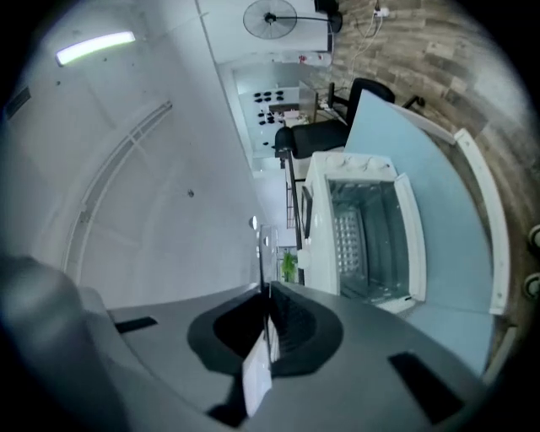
> Where in the image do you see the oven, and how far from the camera (in m)? If it isn't there, say None.
[362, 227], 0.4m
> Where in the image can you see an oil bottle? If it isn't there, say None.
None
